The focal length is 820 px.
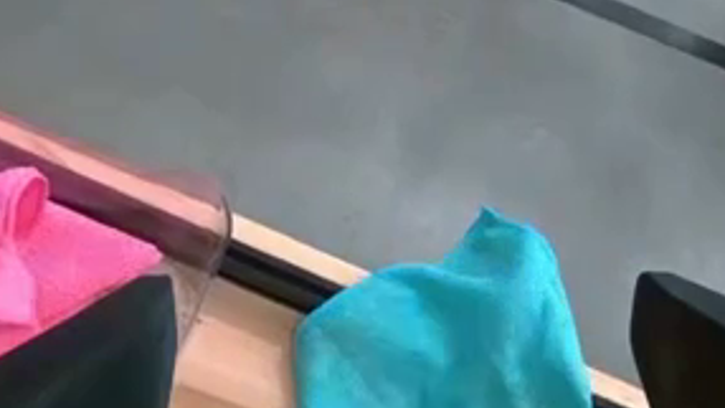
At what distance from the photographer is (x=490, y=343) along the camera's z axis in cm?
48.7

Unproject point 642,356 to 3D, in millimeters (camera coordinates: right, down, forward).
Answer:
(36, 19, 107)

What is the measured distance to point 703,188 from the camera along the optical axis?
1.739 m

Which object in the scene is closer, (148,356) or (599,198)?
(148,356)

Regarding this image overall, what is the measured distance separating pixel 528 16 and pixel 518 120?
29.8 cm

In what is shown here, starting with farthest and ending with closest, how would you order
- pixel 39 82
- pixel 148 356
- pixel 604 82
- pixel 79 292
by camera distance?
1. pixel 604 82
2. pixel 39 82
3. pixel 79 292
4. pixel 148 356

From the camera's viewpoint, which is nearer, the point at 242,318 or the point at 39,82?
the point at 242,318

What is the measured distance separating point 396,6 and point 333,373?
143.3 cm

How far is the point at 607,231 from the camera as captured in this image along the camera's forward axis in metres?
1.638

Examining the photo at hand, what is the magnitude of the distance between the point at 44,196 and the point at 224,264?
0.373 feet

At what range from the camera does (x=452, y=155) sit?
1650mm

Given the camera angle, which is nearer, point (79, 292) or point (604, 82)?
point (79, 292)

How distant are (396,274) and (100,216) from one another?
0.187 meters

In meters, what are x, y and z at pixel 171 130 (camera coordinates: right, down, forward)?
(-0.364, -0.141, 1.552)

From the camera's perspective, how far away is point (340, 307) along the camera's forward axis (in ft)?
1.623

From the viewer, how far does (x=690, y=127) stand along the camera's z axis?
1.812 m

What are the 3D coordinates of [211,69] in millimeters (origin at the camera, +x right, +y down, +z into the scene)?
(-303, -270, 1634)

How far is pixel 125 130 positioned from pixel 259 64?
30.7 centimetres

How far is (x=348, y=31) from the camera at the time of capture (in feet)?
5.736

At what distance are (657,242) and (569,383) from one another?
49.63 inches

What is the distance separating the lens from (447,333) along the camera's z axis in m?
0.497

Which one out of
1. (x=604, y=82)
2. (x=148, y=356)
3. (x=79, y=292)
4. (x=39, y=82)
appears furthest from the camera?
(x=604, y=82)

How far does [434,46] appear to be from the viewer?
1.775 m
